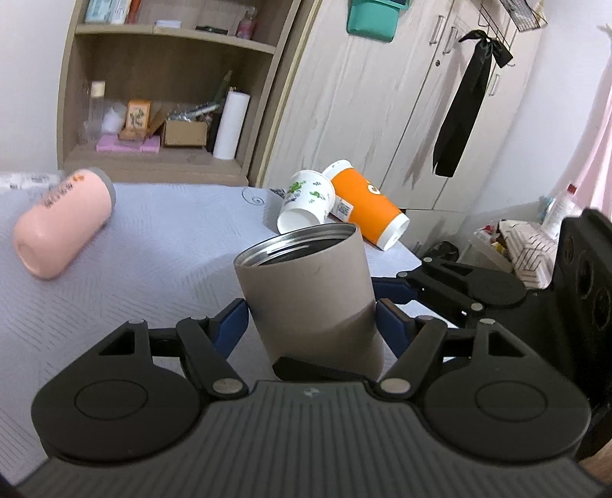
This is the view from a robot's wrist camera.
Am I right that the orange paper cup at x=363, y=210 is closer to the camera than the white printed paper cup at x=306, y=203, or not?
no
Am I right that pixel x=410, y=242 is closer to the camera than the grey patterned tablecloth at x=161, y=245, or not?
no
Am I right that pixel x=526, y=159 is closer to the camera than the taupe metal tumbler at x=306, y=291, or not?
no
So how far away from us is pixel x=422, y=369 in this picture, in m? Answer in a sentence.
The depth of pixel x=422, y=369 is 0.065 m.
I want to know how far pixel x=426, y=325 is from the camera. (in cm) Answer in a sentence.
From the lens, pixel x=426, y=325 is about 9.2 cm away.
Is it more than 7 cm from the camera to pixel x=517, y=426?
no
